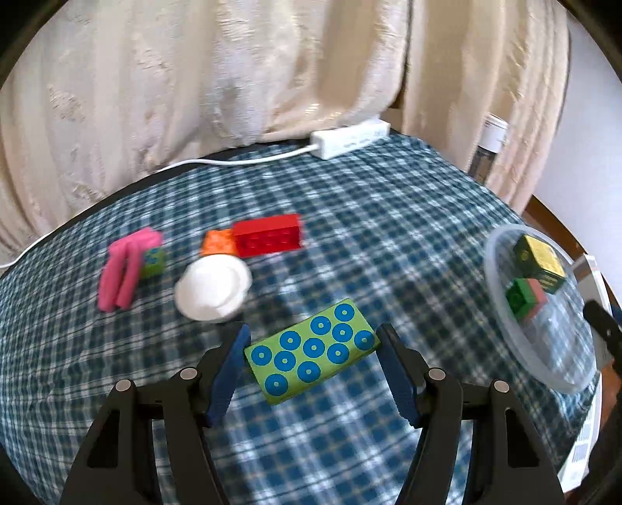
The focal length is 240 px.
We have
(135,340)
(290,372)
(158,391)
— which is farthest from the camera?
(135,340)

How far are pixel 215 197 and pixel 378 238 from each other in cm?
21.8

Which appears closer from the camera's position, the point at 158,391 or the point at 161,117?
the point at 158,391

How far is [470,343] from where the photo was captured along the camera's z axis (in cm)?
16.7

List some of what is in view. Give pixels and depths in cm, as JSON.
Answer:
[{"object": "white lid", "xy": [212, 289], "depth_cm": 18.2}, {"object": "checked tablecloth", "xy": [389, 233], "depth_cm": 25.2}]

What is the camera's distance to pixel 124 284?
0.600 ft

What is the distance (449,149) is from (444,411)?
614mm

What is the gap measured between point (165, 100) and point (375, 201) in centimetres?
36.8

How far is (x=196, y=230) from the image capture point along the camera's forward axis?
0.845ft

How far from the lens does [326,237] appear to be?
248mm

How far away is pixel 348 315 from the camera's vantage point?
4.50 inches

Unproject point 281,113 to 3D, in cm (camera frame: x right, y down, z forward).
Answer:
(-5.5, -27.2, 37.0)

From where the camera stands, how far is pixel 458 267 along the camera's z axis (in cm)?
22.0

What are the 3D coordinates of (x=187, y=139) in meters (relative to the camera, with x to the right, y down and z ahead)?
(-0.215, -0.215, 0.335)

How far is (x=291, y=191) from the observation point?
30.6 cm

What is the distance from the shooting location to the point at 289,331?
0.11 meters

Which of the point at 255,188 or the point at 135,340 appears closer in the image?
the point at 135,340

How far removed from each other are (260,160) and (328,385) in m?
0.32
